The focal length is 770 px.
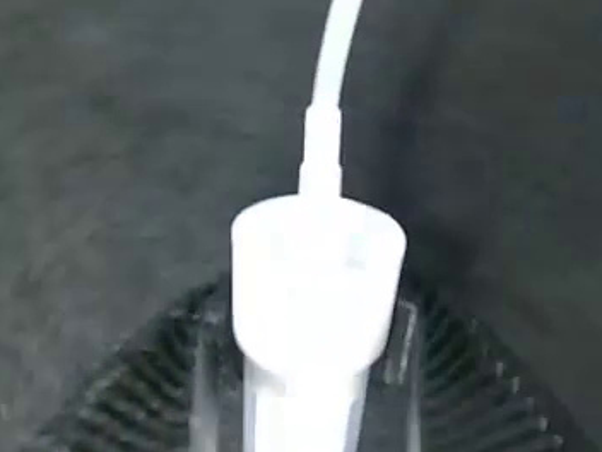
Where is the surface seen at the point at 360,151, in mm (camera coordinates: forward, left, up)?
(133, -10, 13)

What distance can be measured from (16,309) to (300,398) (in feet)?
0.201

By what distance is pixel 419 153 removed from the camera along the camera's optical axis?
0.432ft

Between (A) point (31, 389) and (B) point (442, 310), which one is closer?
(B) point (442, 310)

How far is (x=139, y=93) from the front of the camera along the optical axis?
13.4 cm

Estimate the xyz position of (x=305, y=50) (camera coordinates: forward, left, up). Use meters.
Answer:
(0.129, -0.001, 0.029)

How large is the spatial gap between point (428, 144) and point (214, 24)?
0.134 feet

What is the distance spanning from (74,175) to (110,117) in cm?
1.3

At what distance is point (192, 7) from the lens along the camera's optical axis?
5.03 inches

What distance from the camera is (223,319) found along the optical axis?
12.0 centimetres

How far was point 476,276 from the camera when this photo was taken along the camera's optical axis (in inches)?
5.44

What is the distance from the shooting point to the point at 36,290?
147mm

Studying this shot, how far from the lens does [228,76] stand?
0.431ft

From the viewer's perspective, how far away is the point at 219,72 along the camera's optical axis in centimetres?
13.1

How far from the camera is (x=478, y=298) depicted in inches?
5.49

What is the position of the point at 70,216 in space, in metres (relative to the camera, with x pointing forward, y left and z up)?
(0.142, 0.040, 0.002)

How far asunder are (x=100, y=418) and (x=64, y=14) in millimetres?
67

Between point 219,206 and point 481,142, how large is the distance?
0.047 m
